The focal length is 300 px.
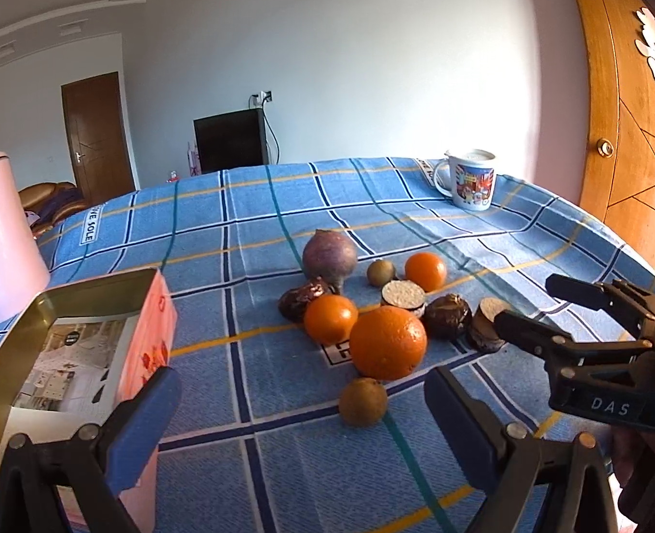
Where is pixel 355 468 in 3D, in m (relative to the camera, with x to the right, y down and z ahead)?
(0.016, 0.099, 0.121)

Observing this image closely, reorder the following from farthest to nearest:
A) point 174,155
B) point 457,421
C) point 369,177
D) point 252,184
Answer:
point 174,155
point 369,177
point 252,184
point 457,421

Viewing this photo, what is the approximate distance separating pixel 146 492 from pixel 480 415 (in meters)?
0.149

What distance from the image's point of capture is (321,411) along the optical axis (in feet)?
0.499

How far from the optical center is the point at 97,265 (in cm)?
31.5

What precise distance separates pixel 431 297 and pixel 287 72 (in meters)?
1.671

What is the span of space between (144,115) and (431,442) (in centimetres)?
398.3

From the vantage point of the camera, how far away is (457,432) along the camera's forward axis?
0.244 feet

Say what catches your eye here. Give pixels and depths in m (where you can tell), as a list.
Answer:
- printed mug (471, 179): 0.438 m
- purple round fruit (329, 256): 0.242 m
- wooden door (623, 100)
- open pink tin (69, 341): 0.185 m

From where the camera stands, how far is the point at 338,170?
0.492 meters

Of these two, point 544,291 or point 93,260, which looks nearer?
point 544,291

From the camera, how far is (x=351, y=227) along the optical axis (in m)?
0.383

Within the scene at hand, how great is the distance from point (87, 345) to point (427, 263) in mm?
310

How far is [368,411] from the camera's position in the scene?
13.7cm

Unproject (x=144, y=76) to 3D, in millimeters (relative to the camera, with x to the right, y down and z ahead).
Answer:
(-2051, -2283, 2423)

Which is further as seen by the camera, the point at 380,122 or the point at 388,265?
the point at 380,122

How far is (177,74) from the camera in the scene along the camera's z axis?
203.6 cm

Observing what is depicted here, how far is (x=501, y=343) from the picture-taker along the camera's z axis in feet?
0.604
